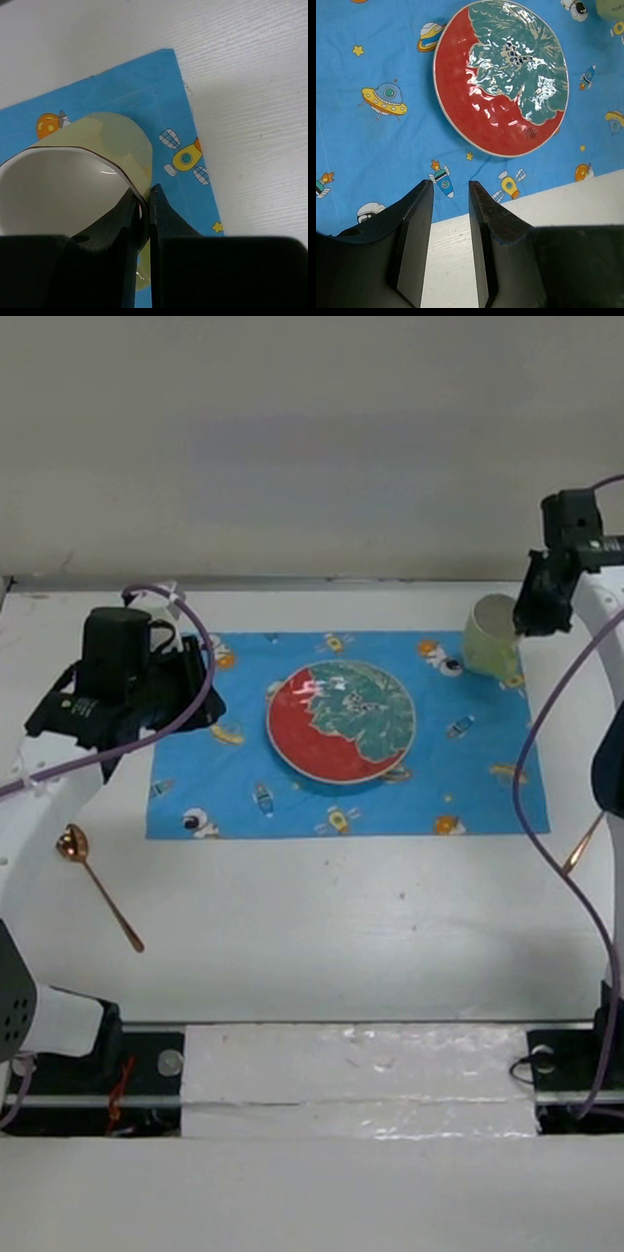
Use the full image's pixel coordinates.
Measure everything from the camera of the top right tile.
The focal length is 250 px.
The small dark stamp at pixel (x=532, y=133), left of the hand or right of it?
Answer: Right.
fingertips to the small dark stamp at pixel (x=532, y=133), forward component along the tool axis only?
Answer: About 7.0 in.
